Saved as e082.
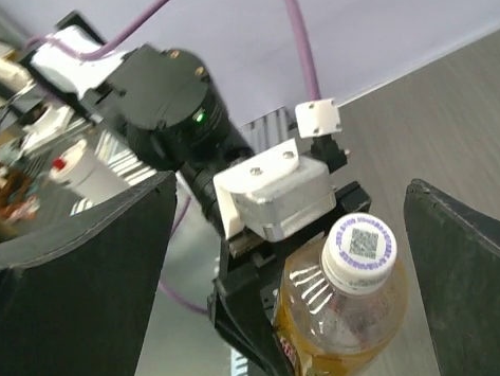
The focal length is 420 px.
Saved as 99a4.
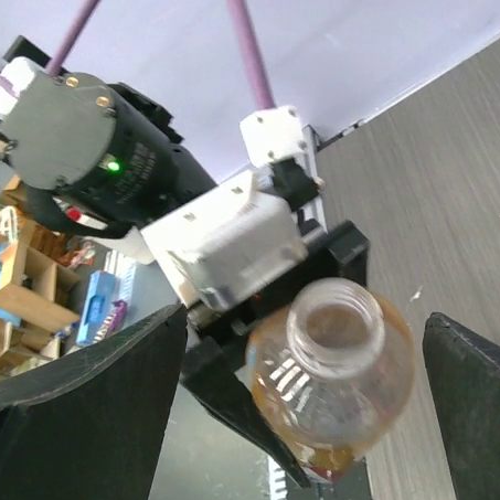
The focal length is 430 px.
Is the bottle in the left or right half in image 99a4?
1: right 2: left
1: right

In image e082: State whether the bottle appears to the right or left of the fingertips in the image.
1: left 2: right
2: right

